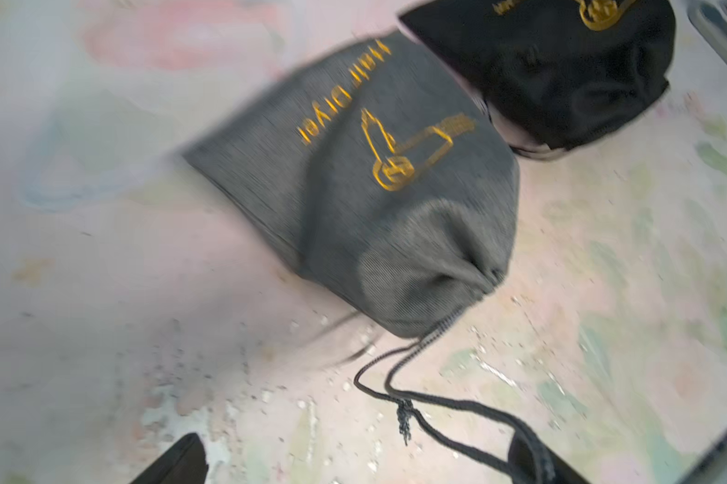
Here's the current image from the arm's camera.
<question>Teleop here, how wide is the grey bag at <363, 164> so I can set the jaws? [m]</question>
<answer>Around 0.208 meters.</answer>
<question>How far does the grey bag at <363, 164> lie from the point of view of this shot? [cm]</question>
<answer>Around 19.5 centimeters.</answer>
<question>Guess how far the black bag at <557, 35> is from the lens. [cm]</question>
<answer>Around 24.0 centimeters.</answer>
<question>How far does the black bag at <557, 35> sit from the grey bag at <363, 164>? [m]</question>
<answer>Around 0.191 meters.</answer>
